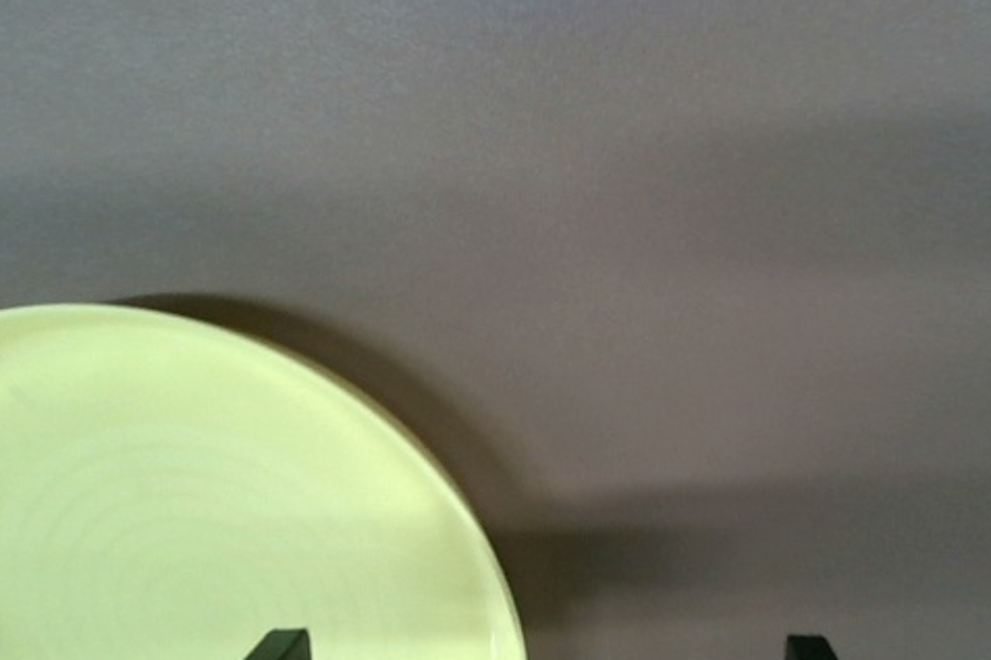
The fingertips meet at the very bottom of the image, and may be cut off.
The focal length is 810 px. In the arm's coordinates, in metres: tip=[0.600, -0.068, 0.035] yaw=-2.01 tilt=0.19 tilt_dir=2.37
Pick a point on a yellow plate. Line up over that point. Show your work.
Yellow plate: pixel (163, 492)
Where the gripper would land: (575, 550)
Error right in the picture: about -0.104 m
Error up in the picture: about 0.014 m
Picture right, in the arm's axes = (cos(yaw), sin(yaw)) = (cos(-2.01), sin(-2.01)) = (-0.425, -0.905)
Picture up, in the arm's axes = (-sin(yaw), cos(yaw)) = (0.905, -0.425)
Move = error right * picture right + error up * picture up = -0.104 * (-0.425, -0.905) + 0.014 * (0.905, -0.425) = (0.057, 0.088) m
Goal = tip + move = (0.600, -0.068) + (0.057, 0.088) = (0.657, 0.020) m
Length of the move = sqrt(0.057^2 + 0.088^2) = 0.105 m
Lined up before the move (within 0.02 m)? 0.105 >= 0.02, so no
